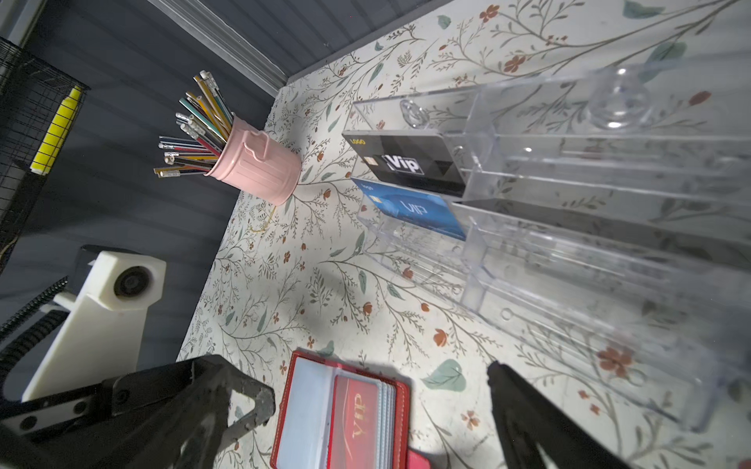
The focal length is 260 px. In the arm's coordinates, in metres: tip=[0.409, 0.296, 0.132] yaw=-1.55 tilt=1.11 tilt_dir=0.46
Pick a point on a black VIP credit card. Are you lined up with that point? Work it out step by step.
Black VIP credit card: at (410, 160)
Spot straight below the gripper: (481, 380)
Error right in the picture ≈ 0.009 m (measured in the arm's xy plane; from this camera angle, the point appears left of the landing spot)
Error up in the picture ≈ 0.111 m
Picture right, in the arm's axes = (cos(yaw), sin(yaw)) = (cos(-1.55), sin(-1.55)) = (0.021, -1.000)
Picture up, in the arm's axes = (-sin(yaw), cos(yaw)) = (1.000, 0.021)
Move = error right × picture right + error up × picture up = 0.009 × (0.021, -1.000) + 0.111 × (1.000, 0.021) = (0.111, -0.007) m
Goal = tip + move = (0.409, 0.296) + (0.111, -0.007) = (0.520, 0.289) m
Length of the move = √(0.111² + (-0.007)²) = 0.111 m
Lined up (within 0.02 m)? 0.111 ≥ 0.02, so no
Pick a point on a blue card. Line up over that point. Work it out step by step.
Blue card: at (418, 207)
Spot straight below the gripper: (481, 380)
Error right in the picture ≈ 0.001 m
Error up in the picture ≈ 0.093 m
Picture right, in the arm's axes = (cos(yaw), sin(yaw)) = (cos(-1.55), sin(-1.55)) = (0.021, -1.000)
Picture up, in the arm's axes = (-sin(yaw), cos(yaw)) = (1.000, 0.021)
Move = error right × picture right + error up × picture up = 0.001 × (0.021, -1.000) + 0.093 × (1.000, 0.021) = (0.093, 0.001) m
Goal = tip + move = (0.409, 0.296) + (0.093, 0.001) = (0.502, 0.297) m
Length of the move = √(0.093² + 0.001²) = 0.093 m
Lined up before the move (within 0.02 m)? 0.093 ≥ 0.02, so no
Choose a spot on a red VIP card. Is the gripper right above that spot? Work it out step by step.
Red VIP card: at (356, 394)
Spot straight below the gripper: (481, 380)
Error right in the picture ≈ -0.100 m
Error up in the picture ≈ -0.011 m
Picture right, in the arm's axes = (cos(yaw), sin(yaw)) = (cos(-1.55), sin(-1.55)) = (0.021, -1.000)
Picture up, in the arm's axes = (-sin(yaw), cos(yaw)) = (1.000, 0.021)
Move = error right × picture right + error up × picture up = -0.100 × (0.021, -1.000) + (-0.011) × (1.000, 0.021) = (-0.013, 0.100) m
Goal = tip + move = (0.409, 0.296) + (-0.013, 0.100) = (0.396, 0.396) m
Length of the move = √((-0.013)² + 0.100²) = 0.101 m
Lined up (within 0.02 m)? 0.101 ≥ 0.02, so no
